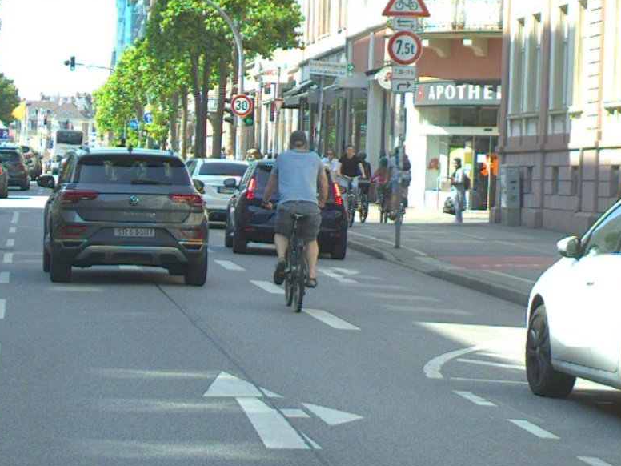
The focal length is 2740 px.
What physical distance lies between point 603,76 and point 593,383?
38.5m

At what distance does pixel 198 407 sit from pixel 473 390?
9.58 ft

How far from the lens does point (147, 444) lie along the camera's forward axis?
46.4ft

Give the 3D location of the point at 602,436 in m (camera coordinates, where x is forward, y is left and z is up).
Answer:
(15.71, -1.67, -1.15)

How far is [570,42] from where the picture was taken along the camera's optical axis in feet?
194

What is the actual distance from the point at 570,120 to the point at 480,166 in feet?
30.2

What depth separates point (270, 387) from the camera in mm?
17533

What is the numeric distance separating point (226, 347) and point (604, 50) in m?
36.3

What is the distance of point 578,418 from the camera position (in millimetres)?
16831

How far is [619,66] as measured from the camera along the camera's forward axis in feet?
176

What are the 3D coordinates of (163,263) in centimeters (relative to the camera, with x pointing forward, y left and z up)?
(3029, 162, -34)

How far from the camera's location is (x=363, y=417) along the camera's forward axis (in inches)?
623

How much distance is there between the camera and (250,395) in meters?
16.9

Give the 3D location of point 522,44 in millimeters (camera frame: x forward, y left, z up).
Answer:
(76515, -5891, 5219)

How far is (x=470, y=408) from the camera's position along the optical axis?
16935mm

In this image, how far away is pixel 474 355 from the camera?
21780mm

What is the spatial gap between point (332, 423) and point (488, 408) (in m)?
1.91
